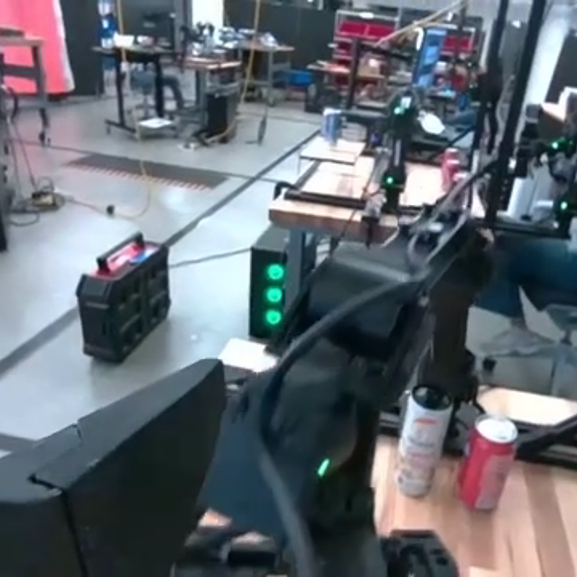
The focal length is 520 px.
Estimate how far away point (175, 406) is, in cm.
8.3
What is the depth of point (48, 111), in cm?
599.1
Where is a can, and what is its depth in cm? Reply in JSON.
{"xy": [489, 459], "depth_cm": 66.4}
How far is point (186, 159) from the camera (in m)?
5.210
